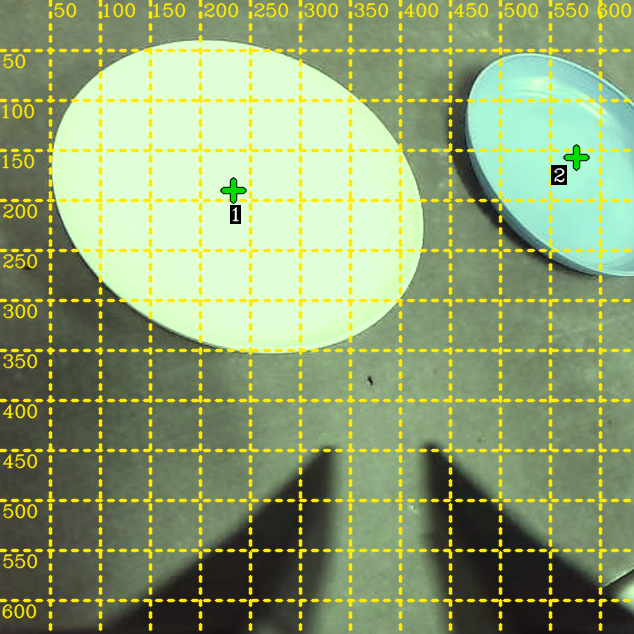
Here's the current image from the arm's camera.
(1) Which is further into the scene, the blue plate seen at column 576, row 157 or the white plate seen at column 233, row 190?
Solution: the blue plate
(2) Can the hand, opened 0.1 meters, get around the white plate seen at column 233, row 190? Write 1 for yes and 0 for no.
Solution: 0
